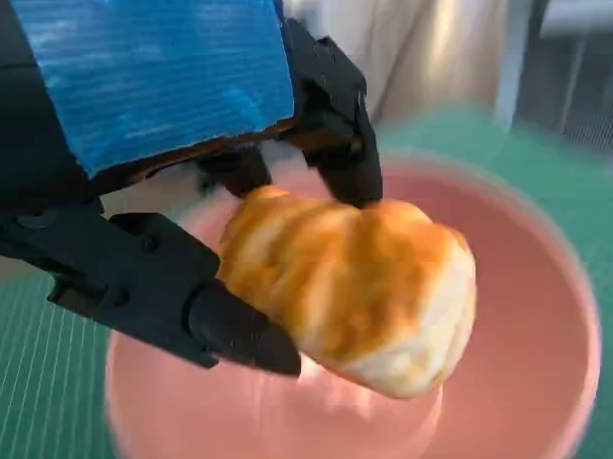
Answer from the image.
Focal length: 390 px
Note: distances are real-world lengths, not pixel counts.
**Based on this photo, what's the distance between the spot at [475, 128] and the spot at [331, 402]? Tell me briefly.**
Looks like 33 cm.

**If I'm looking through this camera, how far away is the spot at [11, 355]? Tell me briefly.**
About 30 cm.

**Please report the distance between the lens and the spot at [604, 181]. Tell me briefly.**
Approximately 32 cm.

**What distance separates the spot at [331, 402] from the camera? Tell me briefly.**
22 cm, roughly.

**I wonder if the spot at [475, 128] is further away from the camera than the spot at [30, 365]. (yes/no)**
Yes

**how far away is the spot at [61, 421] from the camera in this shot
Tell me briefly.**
About 25 cm from the camera.

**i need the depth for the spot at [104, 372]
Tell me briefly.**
27 cm from the camera.

